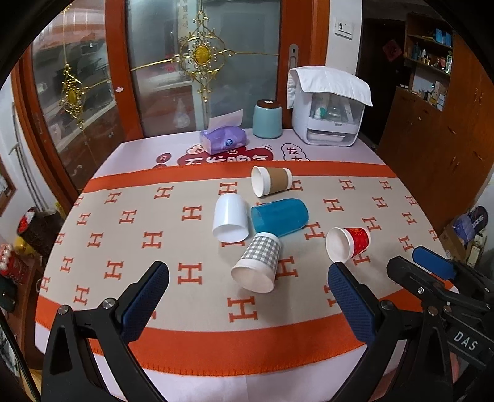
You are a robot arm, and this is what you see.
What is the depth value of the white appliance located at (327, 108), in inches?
21.9 in.
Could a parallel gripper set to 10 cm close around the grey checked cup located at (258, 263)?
Yes.
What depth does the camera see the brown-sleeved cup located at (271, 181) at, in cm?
41.8 cm.
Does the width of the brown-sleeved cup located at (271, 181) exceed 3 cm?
Yes.
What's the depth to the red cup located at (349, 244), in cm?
28.9 cm.
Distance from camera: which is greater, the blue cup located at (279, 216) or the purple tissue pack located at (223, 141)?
The purple tissue pack.
